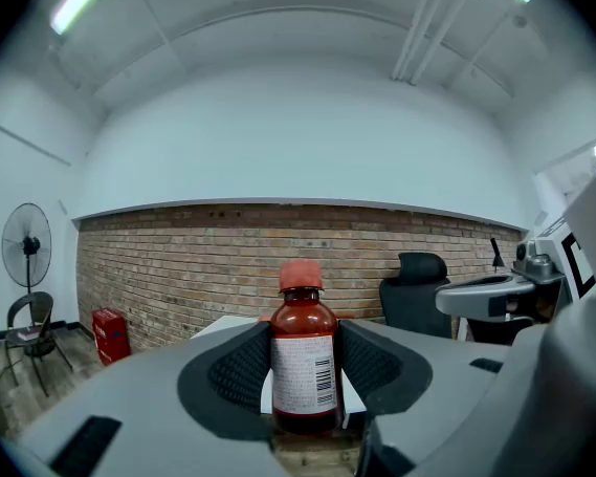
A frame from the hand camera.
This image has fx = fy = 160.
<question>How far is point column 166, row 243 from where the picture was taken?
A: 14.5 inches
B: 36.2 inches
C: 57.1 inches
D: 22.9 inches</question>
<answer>B</answer>
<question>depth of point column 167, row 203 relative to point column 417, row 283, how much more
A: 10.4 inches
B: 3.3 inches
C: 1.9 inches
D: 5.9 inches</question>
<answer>D</answer>
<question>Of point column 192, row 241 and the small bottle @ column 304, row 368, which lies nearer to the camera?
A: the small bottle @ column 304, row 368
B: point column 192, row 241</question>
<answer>A</answer>
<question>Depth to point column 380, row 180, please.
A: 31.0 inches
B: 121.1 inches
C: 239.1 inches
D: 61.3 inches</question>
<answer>A</answer>
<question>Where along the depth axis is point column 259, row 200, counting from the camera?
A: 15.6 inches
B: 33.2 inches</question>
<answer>B</answer>
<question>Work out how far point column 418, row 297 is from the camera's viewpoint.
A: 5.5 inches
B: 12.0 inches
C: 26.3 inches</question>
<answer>C</answer>
